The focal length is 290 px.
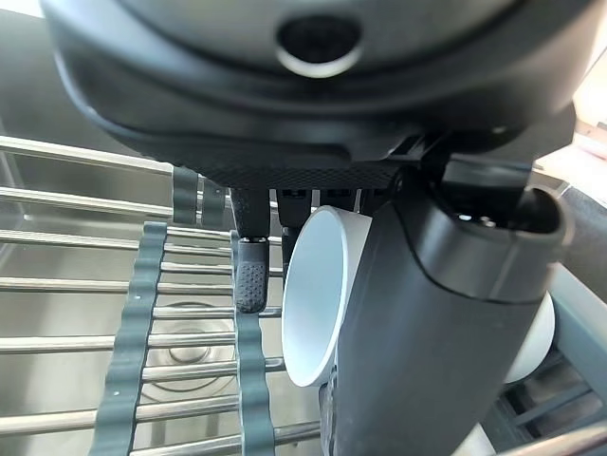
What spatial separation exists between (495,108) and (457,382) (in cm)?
5.7

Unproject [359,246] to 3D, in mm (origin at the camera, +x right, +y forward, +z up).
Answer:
(14, 96, -2)

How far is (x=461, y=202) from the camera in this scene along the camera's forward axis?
63 millimetres

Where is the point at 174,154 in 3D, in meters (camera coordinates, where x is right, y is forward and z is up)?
(-0.033, 0.066, 0.019)

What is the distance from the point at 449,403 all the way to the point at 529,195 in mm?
51

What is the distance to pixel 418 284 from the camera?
60 mm

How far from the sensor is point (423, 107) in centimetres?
5.0

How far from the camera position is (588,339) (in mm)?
114

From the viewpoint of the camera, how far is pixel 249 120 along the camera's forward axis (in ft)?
0.175

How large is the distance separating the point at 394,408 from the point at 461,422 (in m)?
0.016

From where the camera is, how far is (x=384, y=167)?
8.0 centimetres

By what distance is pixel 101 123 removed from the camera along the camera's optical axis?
5.6 cm

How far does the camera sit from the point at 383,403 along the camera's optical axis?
73 millimetres

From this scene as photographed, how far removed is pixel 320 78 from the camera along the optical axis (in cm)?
4.8

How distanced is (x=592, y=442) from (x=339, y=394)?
3.06 inches

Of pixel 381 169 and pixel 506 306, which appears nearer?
pixel 506 306

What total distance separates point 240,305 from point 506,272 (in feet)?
0.449

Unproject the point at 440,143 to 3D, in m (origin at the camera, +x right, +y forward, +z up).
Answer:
(0.027, 0.062, 0.021)

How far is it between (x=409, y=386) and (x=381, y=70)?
67 millimetres

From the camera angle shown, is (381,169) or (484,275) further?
(381,169)
